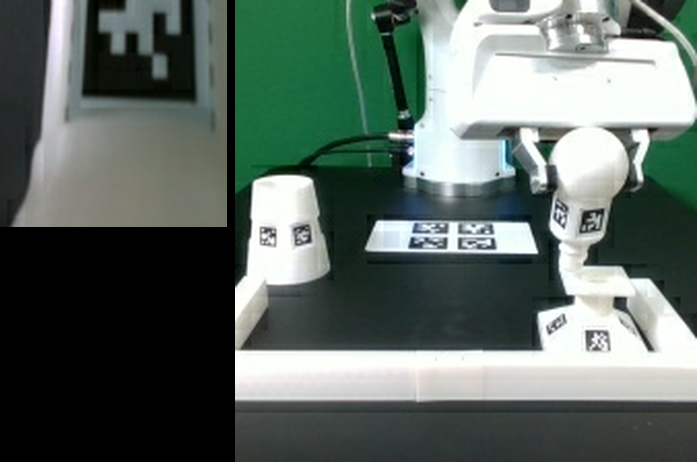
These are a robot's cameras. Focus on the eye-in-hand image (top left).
* **camera range to the spot at pixel column 125, row 14:** 3.0 inches
* **the spot at pixel column 12, row 10 / the bulb at pixel column 136, row 159 distance:** 8.2 inches
* **estimated depth of the bulb at pixel column 136, row 159:** 2.6 inches
* **proximity winner the spot at pixel column 104, row 63 vs the spot at pixel column 12, row 10:** The spot at pixel column 104, row 63
* **the spot at pixel column 138, row 200/the spot at pixel column 26, row 104 closer to camera:** The spot at pixel column 138, row 200
* **the spot at pixel column 141, row 90 depth from viewpoint:** 2.9 inches
* **depth reading for the spot at pixel column 106, row 21:** 3.0 inches
